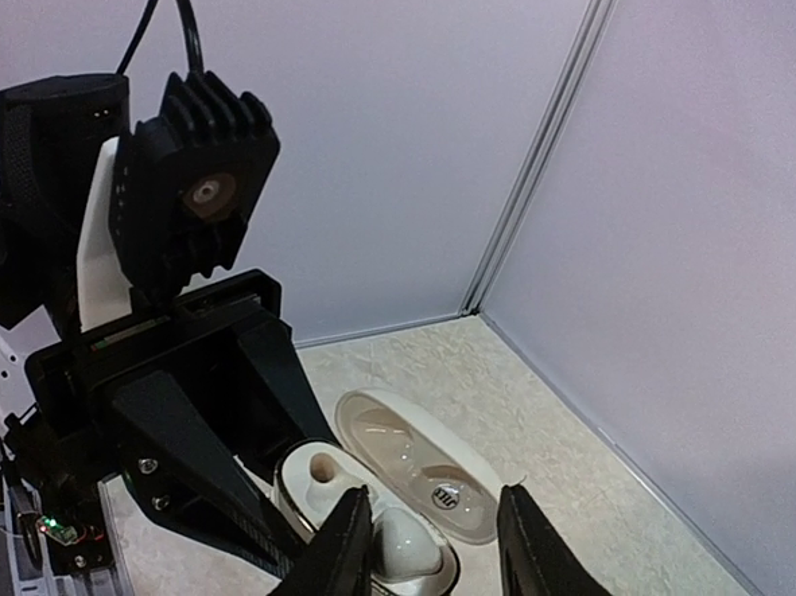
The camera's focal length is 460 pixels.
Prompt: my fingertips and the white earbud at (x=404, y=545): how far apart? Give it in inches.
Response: 0.4 inches

